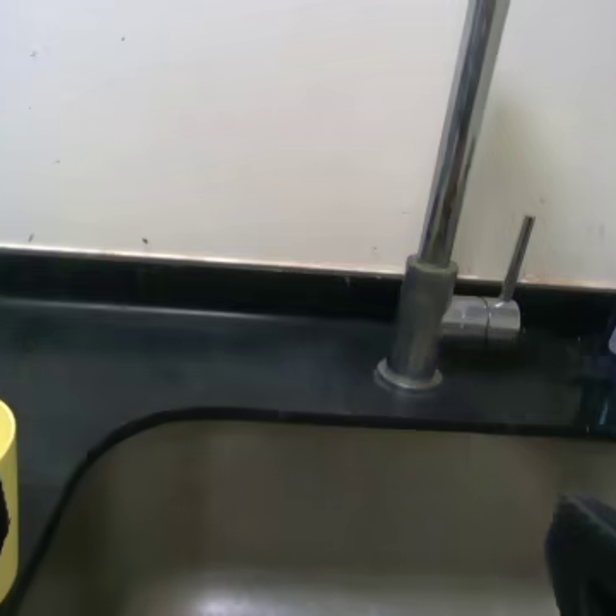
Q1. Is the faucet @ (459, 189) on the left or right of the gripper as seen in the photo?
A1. Right, judging by the image.

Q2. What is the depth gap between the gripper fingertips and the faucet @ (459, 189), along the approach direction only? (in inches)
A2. Approx. 11.5 in.

